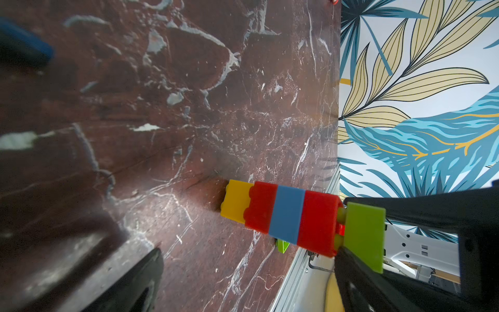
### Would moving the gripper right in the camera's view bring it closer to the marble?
no

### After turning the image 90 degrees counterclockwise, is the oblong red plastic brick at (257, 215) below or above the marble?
above

